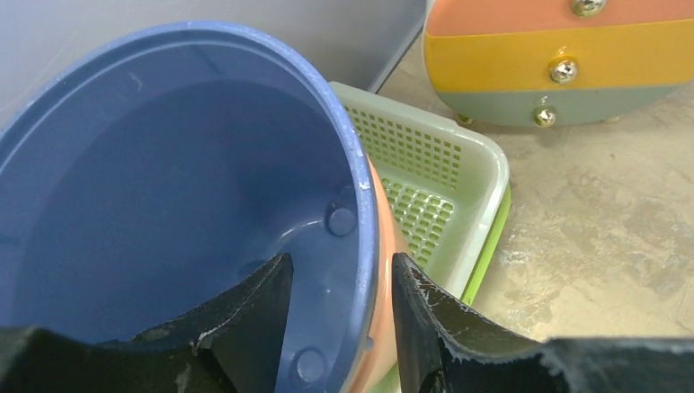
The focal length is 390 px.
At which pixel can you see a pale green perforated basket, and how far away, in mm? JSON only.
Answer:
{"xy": [427, 175], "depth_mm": 428}

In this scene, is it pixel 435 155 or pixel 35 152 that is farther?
pixel 435 155

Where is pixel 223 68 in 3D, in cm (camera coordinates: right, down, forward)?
(-7.0, -7.2, 22.1)

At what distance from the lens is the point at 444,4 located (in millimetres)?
282

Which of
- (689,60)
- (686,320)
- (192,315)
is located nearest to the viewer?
(192,315)

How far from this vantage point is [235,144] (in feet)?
0.87

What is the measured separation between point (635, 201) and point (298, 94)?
0.38m

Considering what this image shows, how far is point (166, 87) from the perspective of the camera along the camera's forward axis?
238 mm

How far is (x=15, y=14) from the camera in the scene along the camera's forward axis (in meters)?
0.23

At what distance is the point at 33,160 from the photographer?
0.23 m

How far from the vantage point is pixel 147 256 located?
0.27 meters

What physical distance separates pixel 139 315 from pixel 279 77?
0.18 meters

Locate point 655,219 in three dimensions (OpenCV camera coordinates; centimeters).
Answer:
(31.4, 2.4, 37.6)

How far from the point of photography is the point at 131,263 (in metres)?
0.27

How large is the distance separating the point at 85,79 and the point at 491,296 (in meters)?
0.39

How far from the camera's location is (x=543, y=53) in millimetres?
303

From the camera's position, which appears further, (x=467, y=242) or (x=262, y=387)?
(x=467, y=242)

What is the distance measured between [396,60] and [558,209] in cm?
28.8
